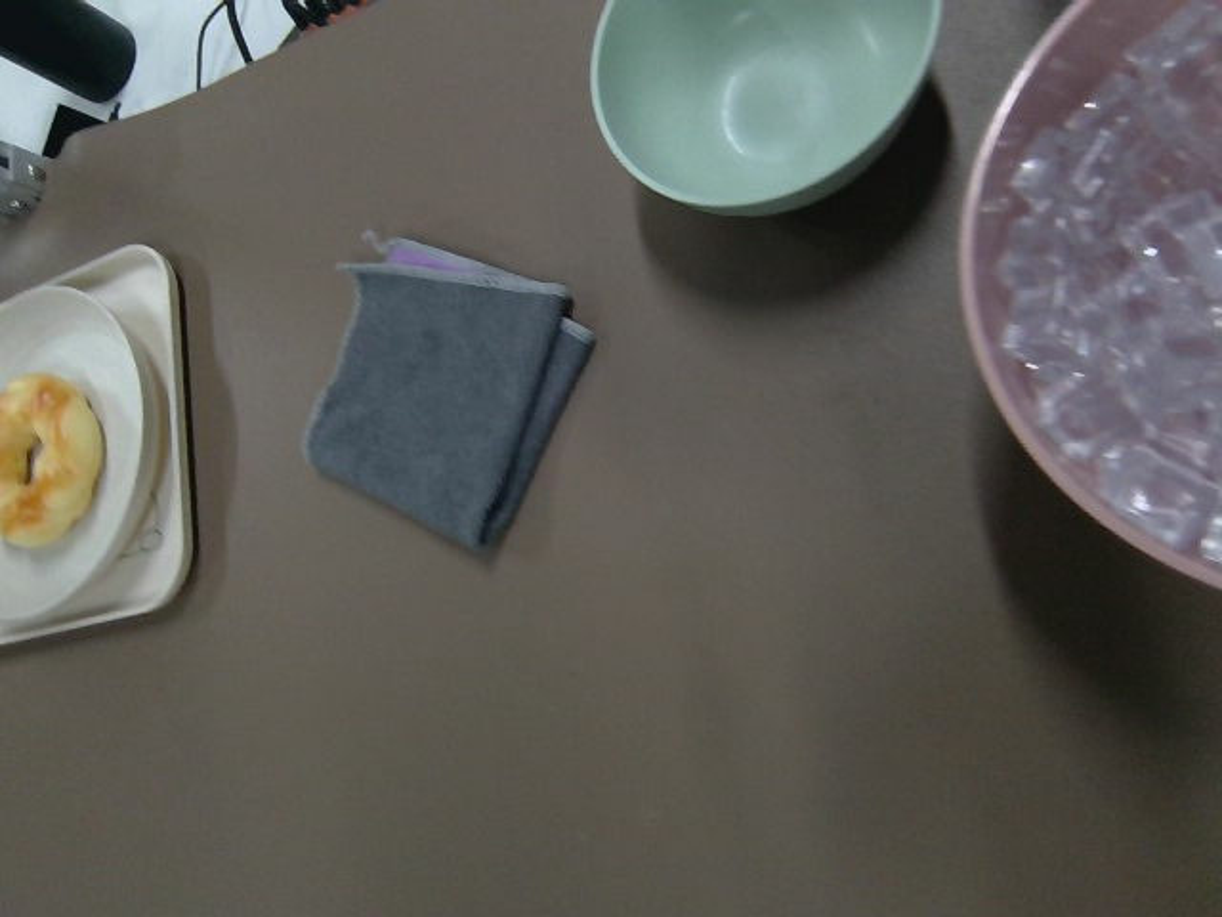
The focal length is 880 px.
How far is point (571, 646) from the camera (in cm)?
38.6
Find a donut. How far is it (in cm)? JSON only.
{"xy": [48, 425], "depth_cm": 51.5}
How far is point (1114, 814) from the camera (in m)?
0.30
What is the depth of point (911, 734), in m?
0.33
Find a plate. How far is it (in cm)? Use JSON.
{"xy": [58, 329], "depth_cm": 54.6}
